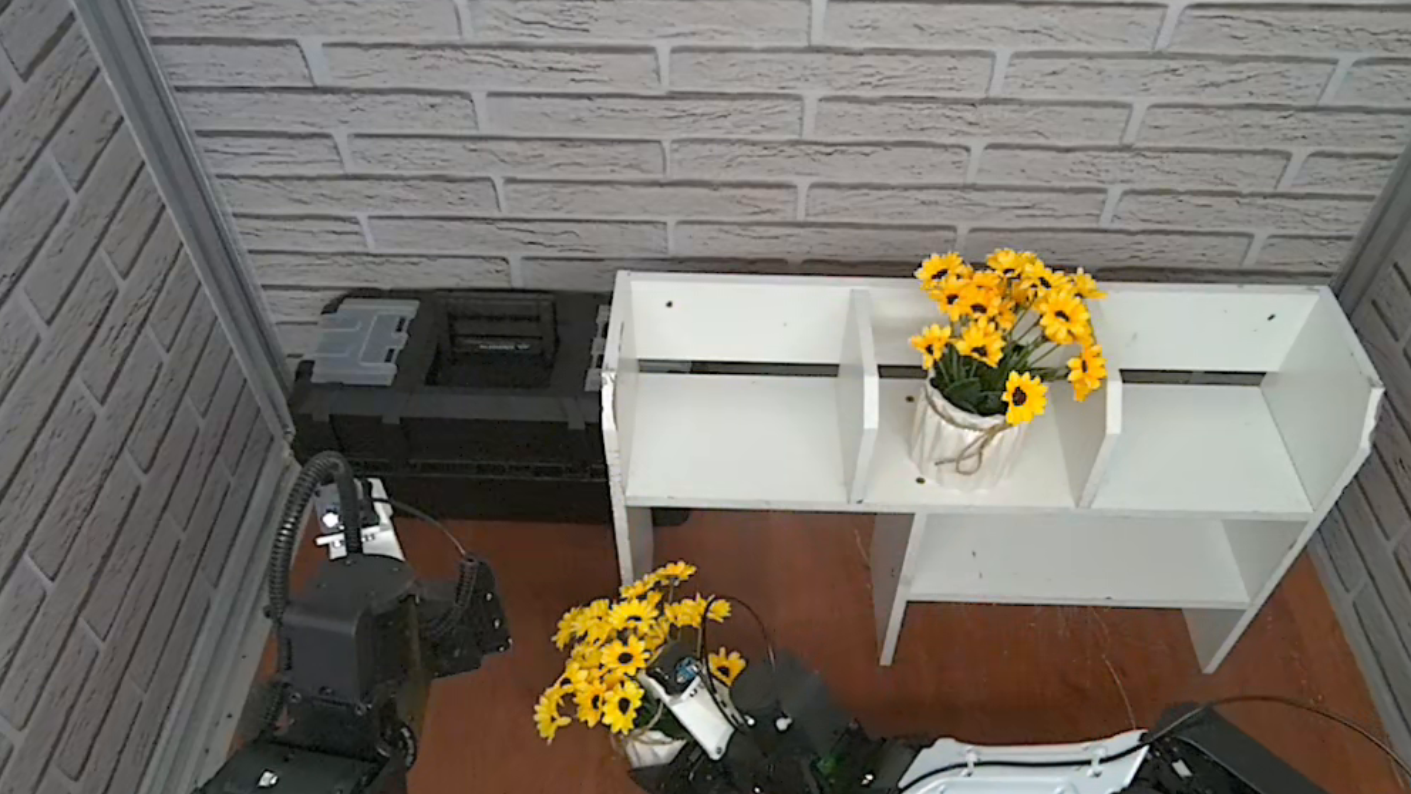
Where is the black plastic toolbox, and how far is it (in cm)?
(433, 404), 101.6 cm
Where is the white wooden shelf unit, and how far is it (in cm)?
(1221, 419), 90.2 cm
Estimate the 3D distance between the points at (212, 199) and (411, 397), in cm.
28.6
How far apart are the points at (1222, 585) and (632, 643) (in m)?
0.547
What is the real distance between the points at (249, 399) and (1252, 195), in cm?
111.3
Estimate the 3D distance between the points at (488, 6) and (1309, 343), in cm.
76.1
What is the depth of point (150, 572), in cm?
98.2
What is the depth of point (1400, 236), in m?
1.024
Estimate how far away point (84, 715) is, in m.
0.883
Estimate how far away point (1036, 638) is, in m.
1.049
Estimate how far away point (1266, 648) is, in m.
1.046
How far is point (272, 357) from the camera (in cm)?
117.8
